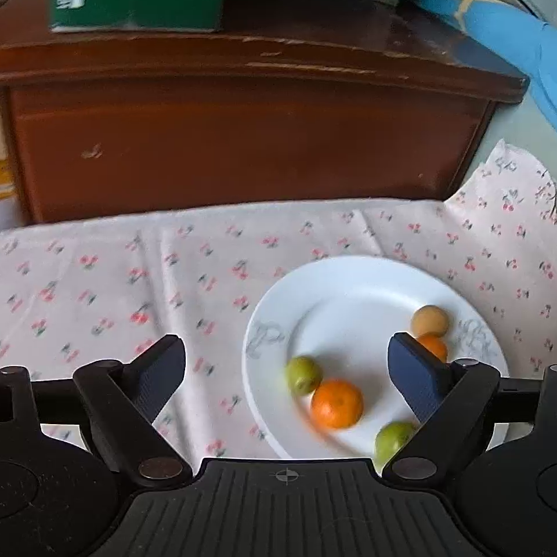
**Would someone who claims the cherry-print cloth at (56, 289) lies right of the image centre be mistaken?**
Yes.

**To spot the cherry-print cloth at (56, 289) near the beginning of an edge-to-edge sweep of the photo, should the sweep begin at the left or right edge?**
Left.

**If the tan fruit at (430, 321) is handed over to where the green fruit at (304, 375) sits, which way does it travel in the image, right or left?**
Left.

